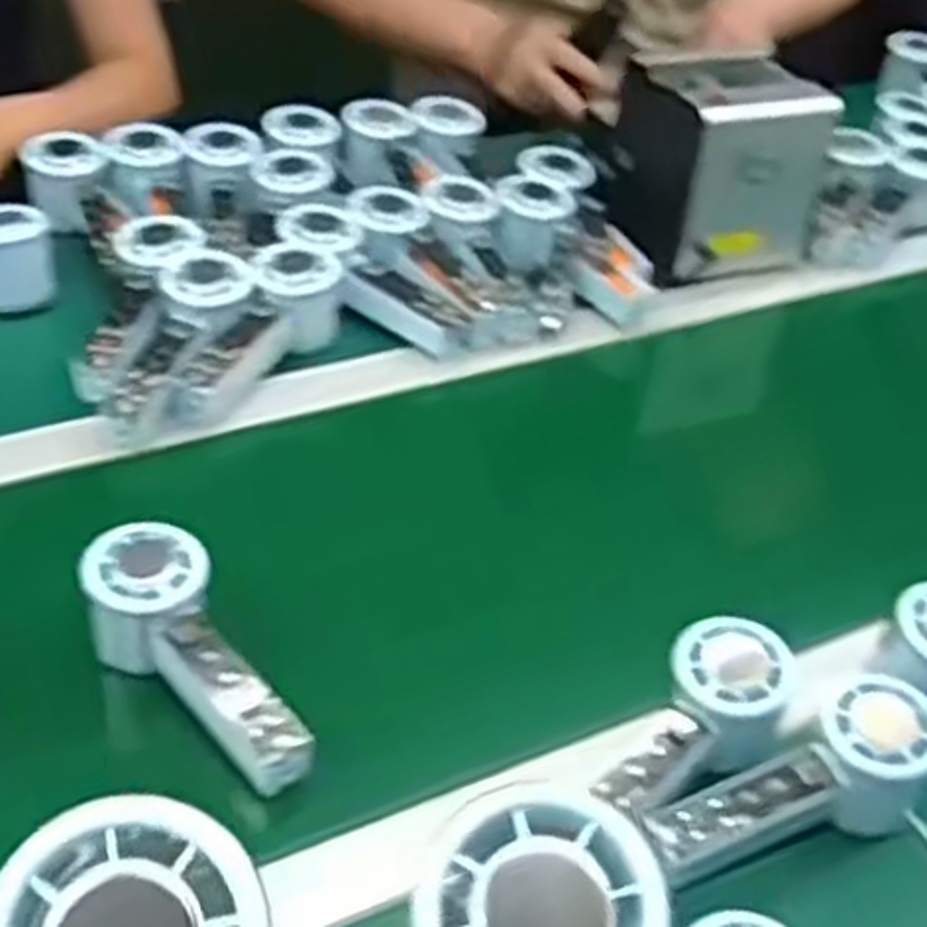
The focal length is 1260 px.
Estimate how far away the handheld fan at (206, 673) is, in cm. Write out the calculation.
Endpoints: (109, 528), (264, 797)
Real size ≈ 15.2 cm
Apparent size = √((264 - 109)² + (797 - 528)²) = 310 px
Distance = focal length × real size / apparent size = 1260 × 15.2 / 310 = 61.8 cm
